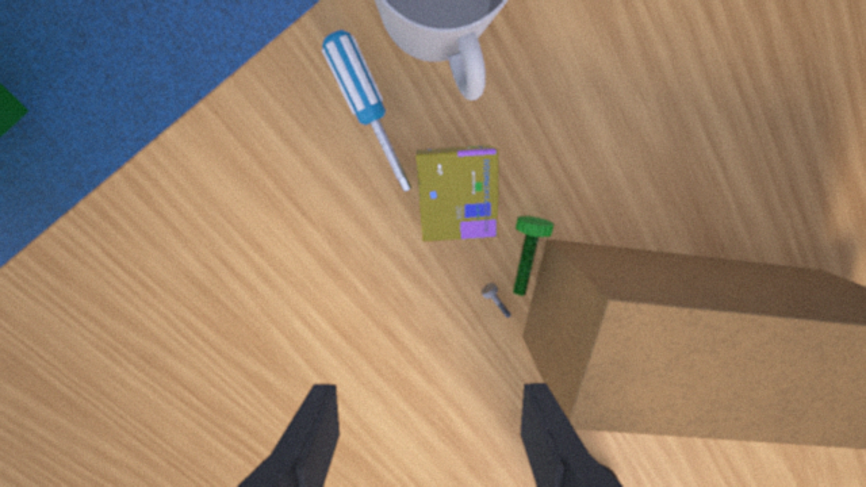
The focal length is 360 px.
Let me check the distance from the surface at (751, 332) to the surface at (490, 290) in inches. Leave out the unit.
6.6
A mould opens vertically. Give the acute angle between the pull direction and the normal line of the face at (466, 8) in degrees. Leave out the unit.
0
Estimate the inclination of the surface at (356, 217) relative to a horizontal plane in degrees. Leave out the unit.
0
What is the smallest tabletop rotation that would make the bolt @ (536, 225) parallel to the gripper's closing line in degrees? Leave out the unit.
83
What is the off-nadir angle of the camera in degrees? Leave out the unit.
20
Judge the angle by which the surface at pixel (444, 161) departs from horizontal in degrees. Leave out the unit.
1
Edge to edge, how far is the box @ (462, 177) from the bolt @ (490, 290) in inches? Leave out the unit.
2.1
